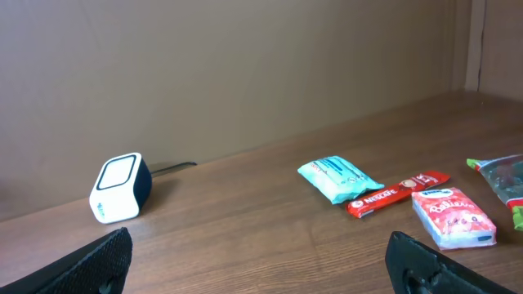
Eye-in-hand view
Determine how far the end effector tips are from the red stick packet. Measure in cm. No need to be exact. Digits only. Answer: 32
